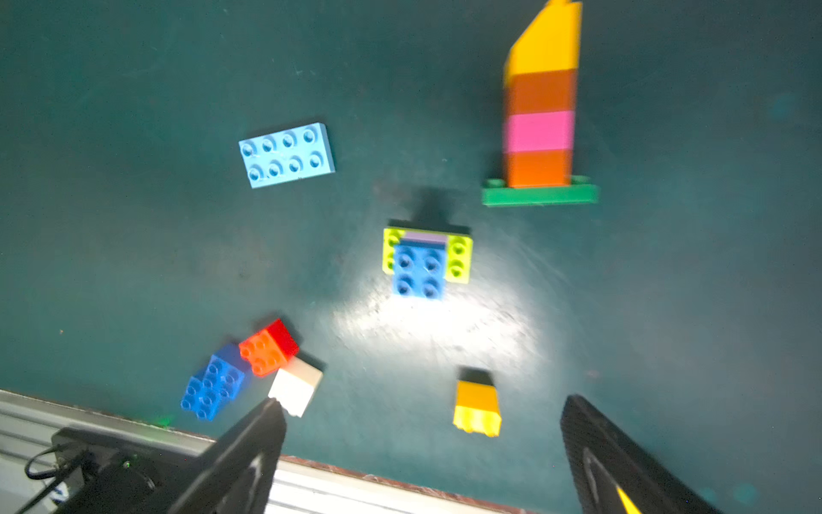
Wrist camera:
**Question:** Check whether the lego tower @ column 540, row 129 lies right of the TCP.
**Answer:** yes

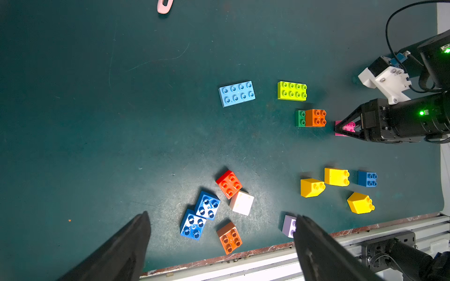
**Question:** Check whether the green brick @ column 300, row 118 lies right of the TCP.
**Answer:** yes

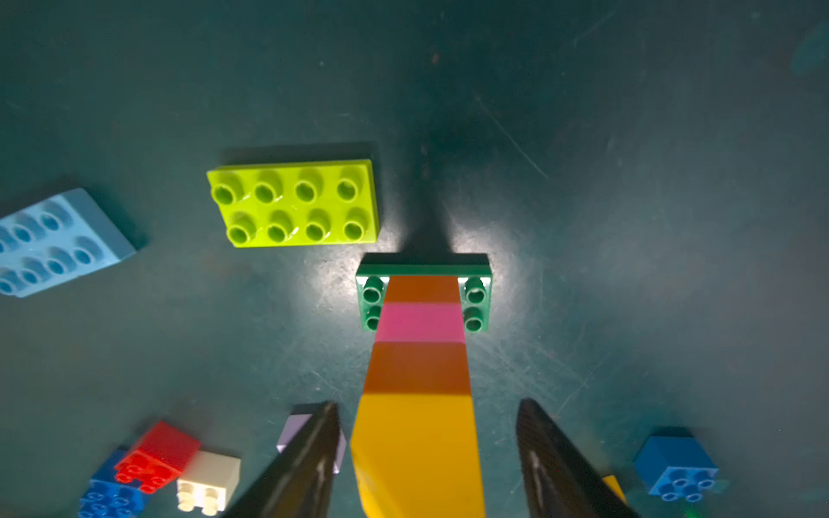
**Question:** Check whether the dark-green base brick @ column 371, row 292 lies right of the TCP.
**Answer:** no

